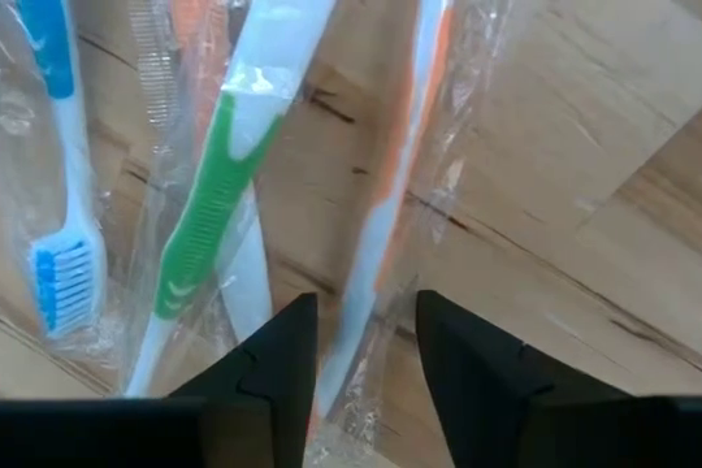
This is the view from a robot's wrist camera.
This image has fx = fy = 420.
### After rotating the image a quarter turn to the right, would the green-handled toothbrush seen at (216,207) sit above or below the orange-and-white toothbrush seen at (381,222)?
Above

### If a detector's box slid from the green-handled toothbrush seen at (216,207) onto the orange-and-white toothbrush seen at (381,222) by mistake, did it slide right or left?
Right

